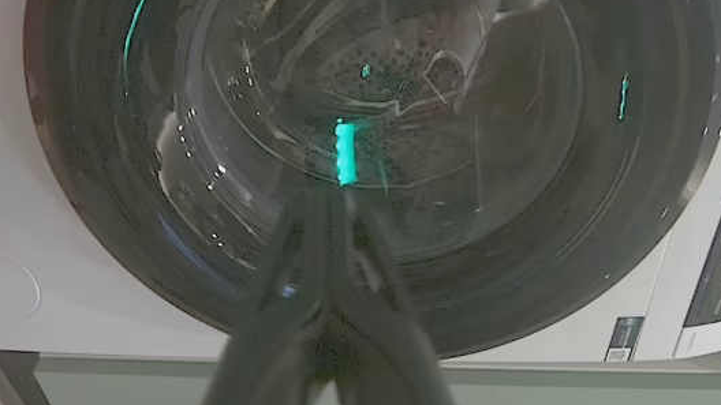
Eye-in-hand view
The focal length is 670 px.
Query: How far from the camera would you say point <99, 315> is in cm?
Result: 68.8
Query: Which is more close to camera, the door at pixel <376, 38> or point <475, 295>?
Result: door at pixel <376, 38>
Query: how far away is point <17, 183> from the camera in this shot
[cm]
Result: 58.4
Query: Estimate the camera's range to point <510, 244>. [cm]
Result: 55.7
